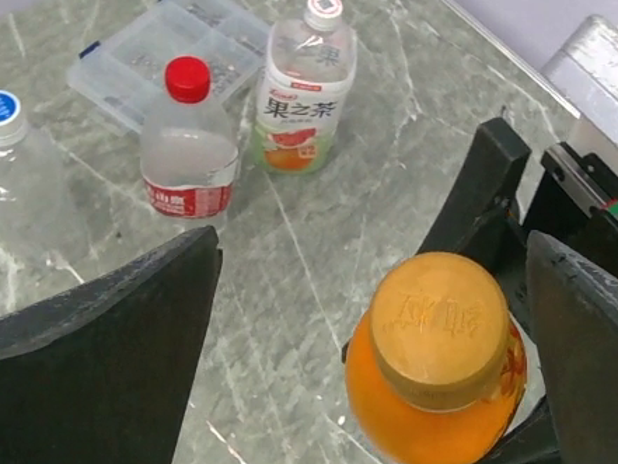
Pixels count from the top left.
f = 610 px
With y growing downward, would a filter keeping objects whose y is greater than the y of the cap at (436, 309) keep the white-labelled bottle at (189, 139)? no
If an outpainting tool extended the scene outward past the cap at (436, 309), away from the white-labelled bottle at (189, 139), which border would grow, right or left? right
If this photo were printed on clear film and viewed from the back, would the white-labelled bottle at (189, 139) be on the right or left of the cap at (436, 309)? right
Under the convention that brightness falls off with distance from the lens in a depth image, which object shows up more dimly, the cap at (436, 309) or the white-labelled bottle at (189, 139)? the white-labelled bottle
